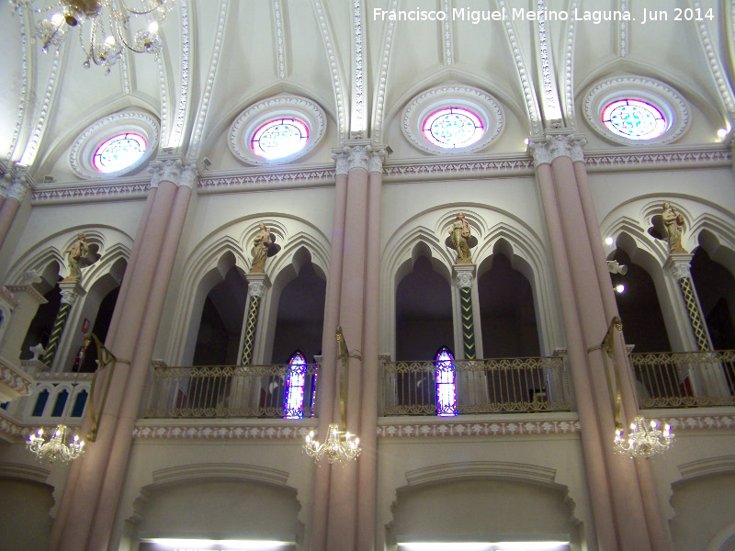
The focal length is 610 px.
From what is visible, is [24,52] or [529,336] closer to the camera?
[24,52]

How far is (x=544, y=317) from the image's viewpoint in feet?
36.0

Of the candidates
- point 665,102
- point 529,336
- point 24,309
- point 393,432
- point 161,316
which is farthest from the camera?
point 529,336

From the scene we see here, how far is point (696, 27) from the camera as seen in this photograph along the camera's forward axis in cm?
1320

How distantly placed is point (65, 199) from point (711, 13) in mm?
14841

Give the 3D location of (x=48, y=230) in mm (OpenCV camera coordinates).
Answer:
(-7145, -1018, 13680)

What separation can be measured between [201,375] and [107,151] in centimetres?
727

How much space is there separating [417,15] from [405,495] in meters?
10.6

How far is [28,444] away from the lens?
9.66 m

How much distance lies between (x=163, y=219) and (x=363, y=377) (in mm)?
5480

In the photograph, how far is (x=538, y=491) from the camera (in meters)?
9.45

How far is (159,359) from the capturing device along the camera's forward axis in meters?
11.1

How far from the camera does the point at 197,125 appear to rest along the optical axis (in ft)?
45.8

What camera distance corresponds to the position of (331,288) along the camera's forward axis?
36.3ft

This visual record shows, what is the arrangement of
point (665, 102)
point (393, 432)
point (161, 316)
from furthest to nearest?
1. point (665, 102)
2. point (161, 316)
3. point (393, 432)

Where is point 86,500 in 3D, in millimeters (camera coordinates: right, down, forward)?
(-4266, 3428, 9289)

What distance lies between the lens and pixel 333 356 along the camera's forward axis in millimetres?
10203

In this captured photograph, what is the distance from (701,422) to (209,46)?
12.7 meters

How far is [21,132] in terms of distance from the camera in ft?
47.4

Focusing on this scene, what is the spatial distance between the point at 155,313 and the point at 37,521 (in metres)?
3.86

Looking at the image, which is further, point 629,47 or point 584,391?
point 629,47

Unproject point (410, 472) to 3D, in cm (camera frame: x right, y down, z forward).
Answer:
(66, 302, 938)

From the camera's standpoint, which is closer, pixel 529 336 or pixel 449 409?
pixel 449 409
